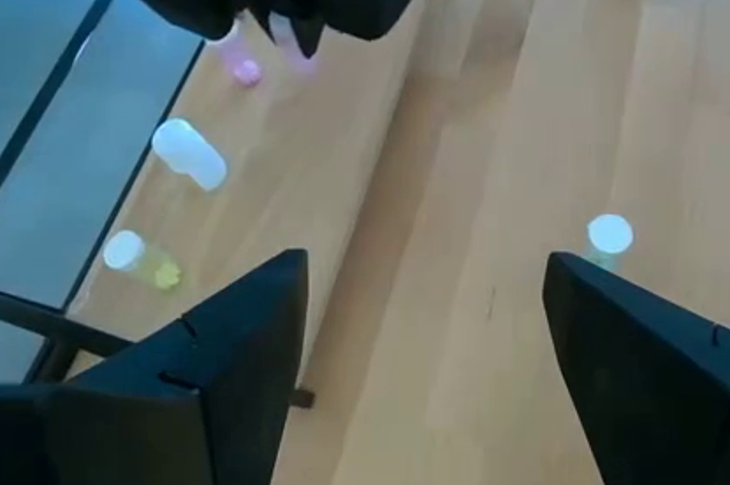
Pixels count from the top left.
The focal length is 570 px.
Operator: Relative to where the hand is now, is the white bottle at 190,153 left or right?
Robot: left
Operator: How far do I shift left or right to line up with the yellowish bottle at 139,259?
Robot: left by 17 centimetres
Operator: How far in front of the end effector tip, along its axis, is the white bottle at 190,153?
Robot: approximately 30 centimetres
Operator: Robot, how far forward along the gripper's pointing direction is the yellowish bottle at 139,259 from your fingertips?
Robot: approximately 24 centimetres
